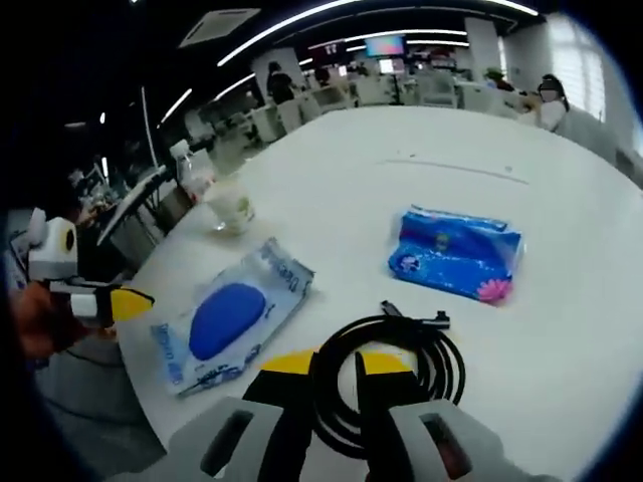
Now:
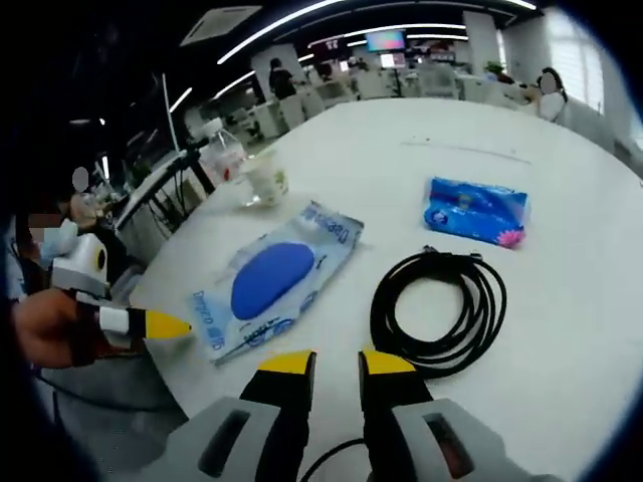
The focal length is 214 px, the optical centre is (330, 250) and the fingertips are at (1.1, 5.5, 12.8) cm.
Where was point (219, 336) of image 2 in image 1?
[178, 372]
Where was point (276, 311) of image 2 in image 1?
[226, 357]
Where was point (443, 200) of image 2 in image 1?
[416, 240]
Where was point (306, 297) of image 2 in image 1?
[251, 349]
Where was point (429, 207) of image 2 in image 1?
[397, 249]
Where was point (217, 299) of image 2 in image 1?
[178, 335]
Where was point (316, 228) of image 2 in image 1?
[270, 270]
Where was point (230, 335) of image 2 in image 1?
[187, 373]
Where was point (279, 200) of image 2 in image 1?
[245, 227]
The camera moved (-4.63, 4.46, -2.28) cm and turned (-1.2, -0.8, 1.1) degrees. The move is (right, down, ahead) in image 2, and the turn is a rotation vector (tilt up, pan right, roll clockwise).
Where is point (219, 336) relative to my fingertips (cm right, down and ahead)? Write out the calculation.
Same point in image 1: (178, 372)
Lens distortion: too large to triangulate
Depth ~ 18.7 cm
Right of the camera ~ -11.5 cm
Down from the camera ~ 9.0 cm
Offset = (right, down, depth) - fingertips = (-11.5, 9.0, 18.7) - (1.1, 5.5, 12.8) = (-12.6, 3.5, 5.9) cm
Between the fingers? no
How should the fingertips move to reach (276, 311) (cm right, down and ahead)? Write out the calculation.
Same point in image 1: (226, 357)
Lens distortion: too large to triangulate
Depth ~ 20.2 cm
Right of the camera ~ -5.4 cm
Down from the camera ~ 6.1 cm
Offset = (right, down, depth) - fingertips = (-5.4, 6.1, 20.2) - (1.1, 5.5, 12.8) = (-6.5, 0.6, 7.4) cm
Between the fingers? no
